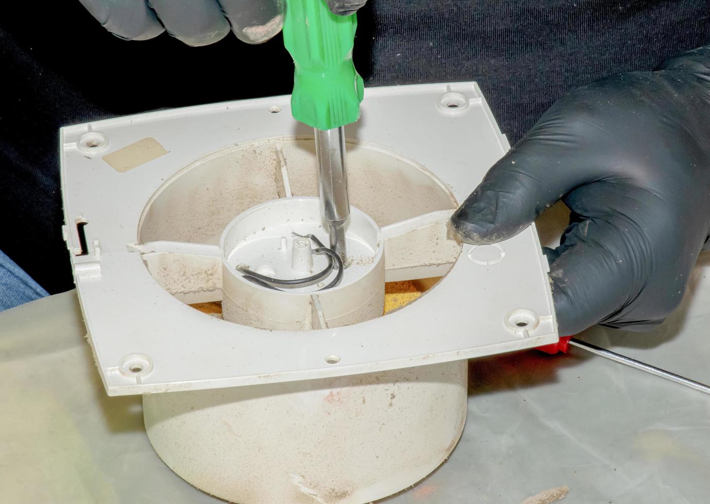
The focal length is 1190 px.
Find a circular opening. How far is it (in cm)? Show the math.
Position in the image: (264, 173)
Endpoints: (140, 230), (442, 184)
Apparent span = sqrt((442 - 140)^2 + (230 - 184)^2) = 305 px
True span: about 10.5 cm
Depth = focal length * true span / apparent span = 1190 * 10.5 / 305 = 41.0 cm
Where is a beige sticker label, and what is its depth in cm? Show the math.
Position in the image: (135, 155)
Endpoints: (106, 162), (162, 145)
Apparent span = sqrt((162 - 106)^2 + (162 - 145)^2) = 59 px
True span: about 1.9 cm
Depth = focal length * true span / apparent span = 1190 * 1.9 / 59 = 38.3 cm
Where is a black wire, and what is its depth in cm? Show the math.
Position in the image: (300, 281)
Endpoints: (246, 280), (341, 261)
Apparent span = sqrt((341 - 246)^2 + (280 - 261)^2) = 97 px
True span: about 3.1 cm
Depth = focal length * true span / apparent span = 1190 * 3.1 / 97 = 38.0 cm
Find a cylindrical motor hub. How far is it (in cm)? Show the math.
Position in the image: (291, 264)
Endpoints: (223, 258), (383, 280)
Apparent span = sqrt((383 - 223)^2 + (280 - 258)^2) = 162 px
True span: about 5.3 cm
Depth = focal length * true span / apparent span = 1190 * 5.3 / 162 = 38.9 cm
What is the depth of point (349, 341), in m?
0.334
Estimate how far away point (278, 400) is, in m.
0.342
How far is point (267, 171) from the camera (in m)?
0.417
